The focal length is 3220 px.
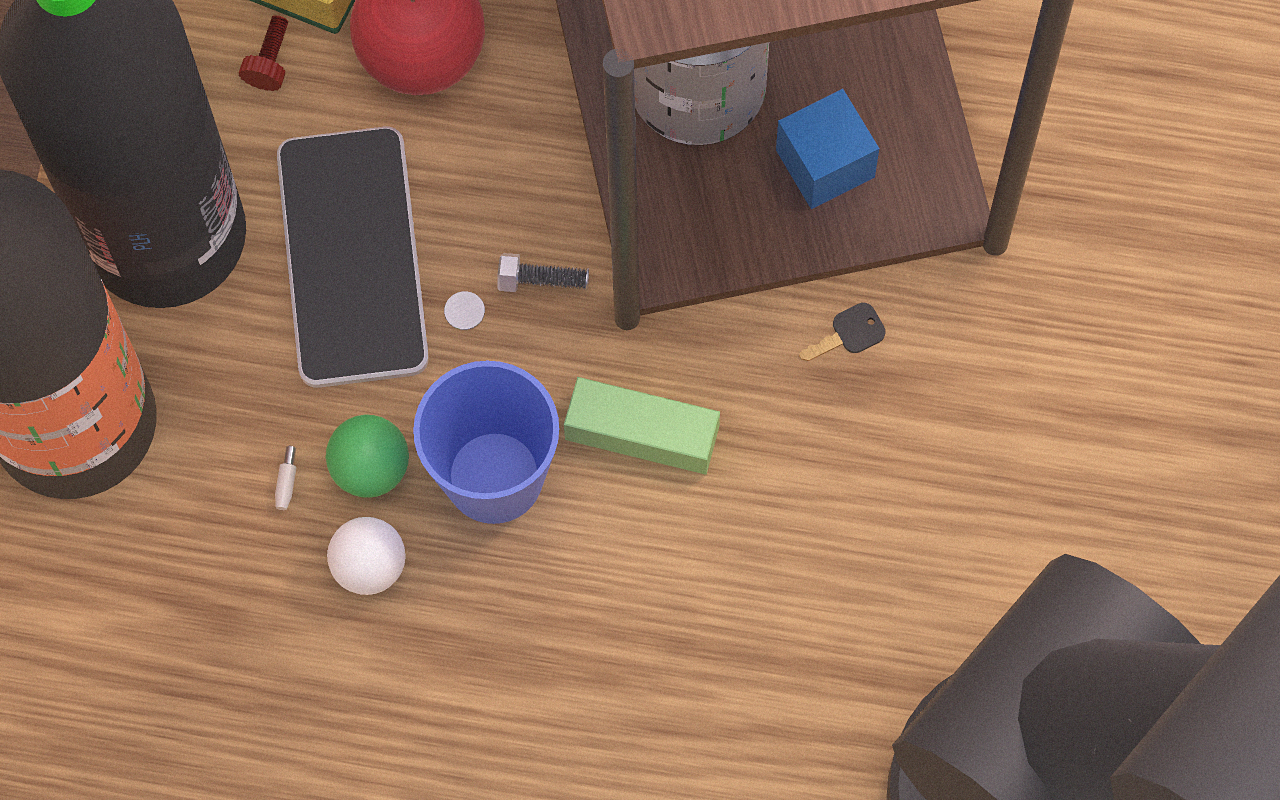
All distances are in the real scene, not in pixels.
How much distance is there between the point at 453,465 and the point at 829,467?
196mm

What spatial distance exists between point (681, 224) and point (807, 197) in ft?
0.225

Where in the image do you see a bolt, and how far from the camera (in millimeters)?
(536, 274), 1701 millimeters

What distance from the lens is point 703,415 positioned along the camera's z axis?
1661 mm

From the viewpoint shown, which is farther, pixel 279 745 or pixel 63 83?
pixel 279 745

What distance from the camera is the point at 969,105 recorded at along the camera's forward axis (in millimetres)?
1745

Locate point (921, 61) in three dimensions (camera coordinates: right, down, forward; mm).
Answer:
(153, -183, 1743)

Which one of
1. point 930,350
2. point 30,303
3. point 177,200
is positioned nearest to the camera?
point 30,303

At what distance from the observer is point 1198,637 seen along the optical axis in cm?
164.8

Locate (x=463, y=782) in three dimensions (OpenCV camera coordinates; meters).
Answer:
(-0.089, 0.193, 1.626)

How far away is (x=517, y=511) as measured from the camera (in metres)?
1.652

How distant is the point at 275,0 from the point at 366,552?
326mm

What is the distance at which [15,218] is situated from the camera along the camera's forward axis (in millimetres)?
1433

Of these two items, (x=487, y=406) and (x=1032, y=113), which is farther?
(x=487, y=406)

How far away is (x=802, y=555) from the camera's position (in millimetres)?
1663

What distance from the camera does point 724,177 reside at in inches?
67.80

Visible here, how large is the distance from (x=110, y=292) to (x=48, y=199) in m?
0.247

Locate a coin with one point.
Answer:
(464,310)

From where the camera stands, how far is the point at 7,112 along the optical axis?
2553 mm
